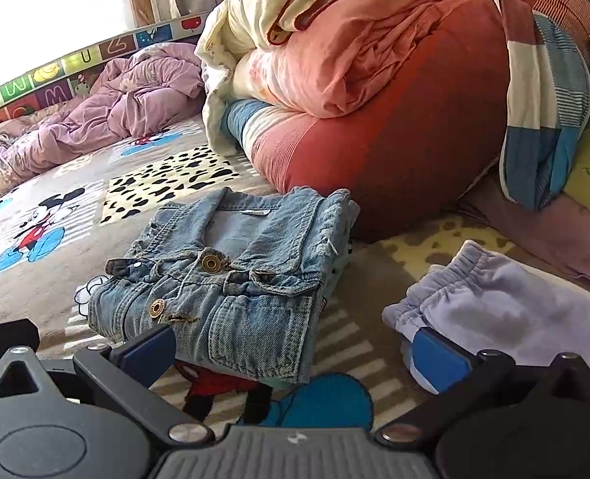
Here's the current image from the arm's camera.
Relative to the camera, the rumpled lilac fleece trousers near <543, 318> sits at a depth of 0.191 m.
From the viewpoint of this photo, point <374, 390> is 0.238 m away.
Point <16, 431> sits 0.044 m from the camera.
